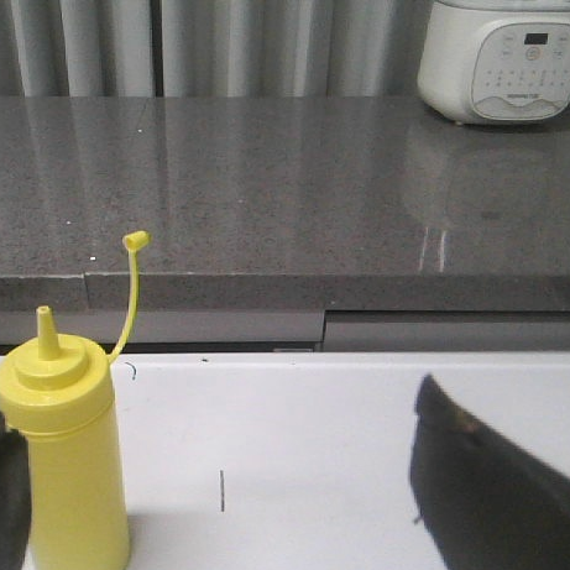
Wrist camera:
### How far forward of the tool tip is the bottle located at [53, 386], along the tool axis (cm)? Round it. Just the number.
17

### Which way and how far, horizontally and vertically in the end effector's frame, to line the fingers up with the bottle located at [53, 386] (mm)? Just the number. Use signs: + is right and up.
-81, -88

